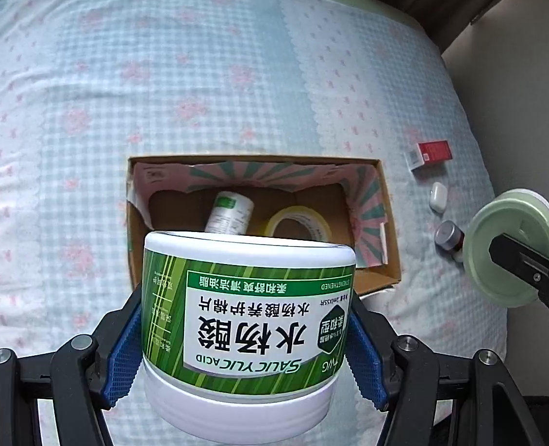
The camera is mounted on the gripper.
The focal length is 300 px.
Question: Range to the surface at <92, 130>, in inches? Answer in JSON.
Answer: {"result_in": 13.5}

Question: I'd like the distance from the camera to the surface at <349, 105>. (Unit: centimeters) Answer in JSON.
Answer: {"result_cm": 50.0}

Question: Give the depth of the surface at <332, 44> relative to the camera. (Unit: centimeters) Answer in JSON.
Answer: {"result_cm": 51.8}

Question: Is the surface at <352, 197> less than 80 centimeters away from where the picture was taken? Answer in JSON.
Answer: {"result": true}

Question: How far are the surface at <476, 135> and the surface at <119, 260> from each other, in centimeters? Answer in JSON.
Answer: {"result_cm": 101.3}

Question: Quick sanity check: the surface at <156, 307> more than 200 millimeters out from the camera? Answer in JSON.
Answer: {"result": false}

